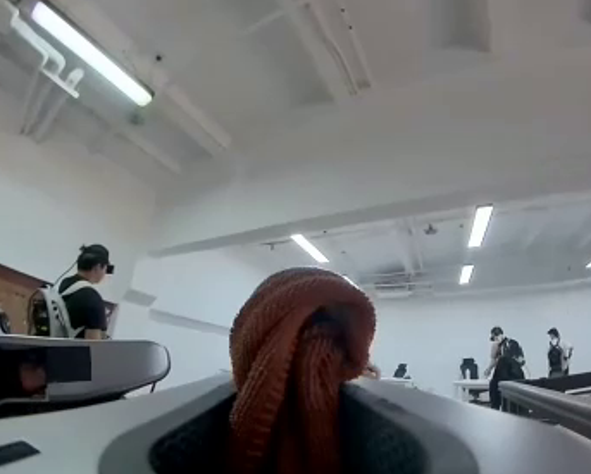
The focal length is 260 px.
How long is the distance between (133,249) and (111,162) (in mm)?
1278

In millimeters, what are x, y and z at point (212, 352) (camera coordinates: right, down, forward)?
(-1465, 2046, 4281)

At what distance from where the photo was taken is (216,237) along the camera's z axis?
2.573m

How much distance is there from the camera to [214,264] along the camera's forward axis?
457.1 centimetres

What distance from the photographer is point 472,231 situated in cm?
324.4

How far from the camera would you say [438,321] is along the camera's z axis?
576.6cm

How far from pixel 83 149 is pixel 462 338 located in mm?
8047

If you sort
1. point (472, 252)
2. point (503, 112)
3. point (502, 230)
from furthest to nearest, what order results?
point (472, 252) → point (502, 230) → point (503, 112)

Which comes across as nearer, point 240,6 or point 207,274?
point 240,6

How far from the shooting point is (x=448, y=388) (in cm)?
502.9

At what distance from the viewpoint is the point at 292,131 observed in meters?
2.584

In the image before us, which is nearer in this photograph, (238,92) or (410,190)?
(410,190)

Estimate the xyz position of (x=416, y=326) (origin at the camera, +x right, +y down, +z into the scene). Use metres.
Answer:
(3.004, 2.206, 5.986)

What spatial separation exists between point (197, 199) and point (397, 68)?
2564mm

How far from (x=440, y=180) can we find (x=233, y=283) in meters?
4.122

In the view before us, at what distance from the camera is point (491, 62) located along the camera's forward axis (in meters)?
1.735

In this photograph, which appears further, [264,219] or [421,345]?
[421,345]

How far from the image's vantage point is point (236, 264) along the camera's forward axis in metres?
5.048

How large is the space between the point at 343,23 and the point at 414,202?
1.552m

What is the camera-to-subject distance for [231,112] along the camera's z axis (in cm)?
281.9

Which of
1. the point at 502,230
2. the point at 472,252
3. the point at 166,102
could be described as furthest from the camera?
the point at 472,252

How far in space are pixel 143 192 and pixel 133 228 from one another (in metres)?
0.594

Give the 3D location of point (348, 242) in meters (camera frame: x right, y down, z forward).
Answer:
(1.110, 0.106, 5.378)
